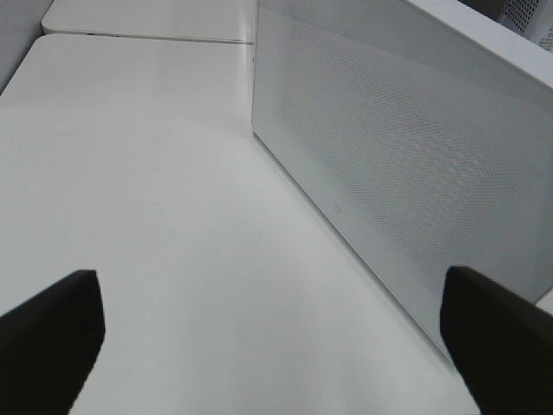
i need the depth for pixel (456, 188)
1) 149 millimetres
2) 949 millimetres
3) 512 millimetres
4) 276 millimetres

4)

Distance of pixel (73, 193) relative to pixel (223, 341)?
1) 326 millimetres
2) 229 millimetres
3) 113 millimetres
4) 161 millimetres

2)

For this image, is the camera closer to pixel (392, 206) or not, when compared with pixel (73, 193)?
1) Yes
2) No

1)

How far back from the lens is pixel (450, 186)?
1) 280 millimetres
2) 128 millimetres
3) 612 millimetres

1)

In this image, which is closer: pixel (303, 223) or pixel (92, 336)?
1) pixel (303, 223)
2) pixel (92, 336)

2)

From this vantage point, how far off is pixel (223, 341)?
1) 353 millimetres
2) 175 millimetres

1)

